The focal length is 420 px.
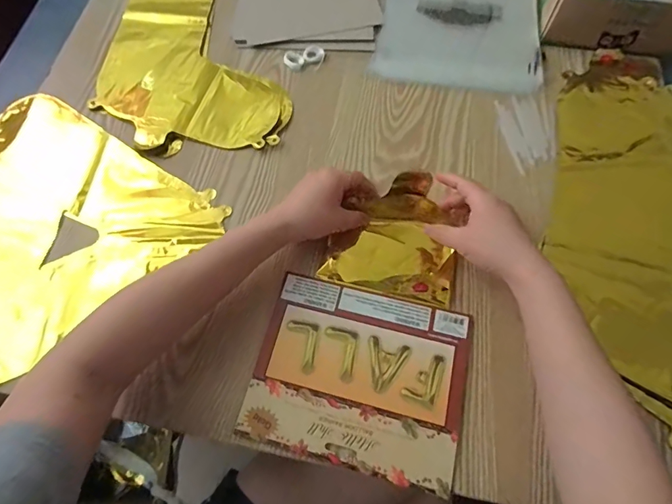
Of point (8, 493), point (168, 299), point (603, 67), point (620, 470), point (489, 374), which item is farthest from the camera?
point (603, 67)

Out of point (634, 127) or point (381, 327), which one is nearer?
point (381, 327)

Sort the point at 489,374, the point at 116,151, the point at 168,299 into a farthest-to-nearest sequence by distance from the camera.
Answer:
the point at 116,151 → the point at 489,374 → the point at 168,299

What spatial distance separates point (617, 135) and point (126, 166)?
1.919 feet

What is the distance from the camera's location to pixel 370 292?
42.9cm

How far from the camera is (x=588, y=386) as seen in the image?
1.003ft

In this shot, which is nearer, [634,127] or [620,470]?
[620,470]

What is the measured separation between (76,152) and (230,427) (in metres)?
0.381

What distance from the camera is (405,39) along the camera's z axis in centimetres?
57.7

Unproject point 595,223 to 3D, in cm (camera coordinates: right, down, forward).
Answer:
(27.8, -3.1, 46.3)

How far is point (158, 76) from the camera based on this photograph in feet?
1.765

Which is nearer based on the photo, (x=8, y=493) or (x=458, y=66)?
(x=8, y=493)

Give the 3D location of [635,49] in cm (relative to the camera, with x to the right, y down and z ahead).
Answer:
(38.3, -26.0, 55.5)

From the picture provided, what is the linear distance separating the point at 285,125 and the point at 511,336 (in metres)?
0.349

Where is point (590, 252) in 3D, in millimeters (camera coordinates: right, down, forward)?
(265, 1, 451)

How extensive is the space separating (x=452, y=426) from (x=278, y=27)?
535 mm

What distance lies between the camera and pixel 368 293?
429 mm

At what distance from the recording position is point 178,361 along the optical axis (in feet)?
1.302

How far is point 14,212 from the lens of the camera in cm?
46.4

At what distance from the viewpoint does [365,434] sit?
1.221 feet

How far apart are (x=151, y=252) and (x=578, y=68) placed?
0.575 meters

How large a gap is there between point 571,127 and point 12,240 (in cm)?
67.1

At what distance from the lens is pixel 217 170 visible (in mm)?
488
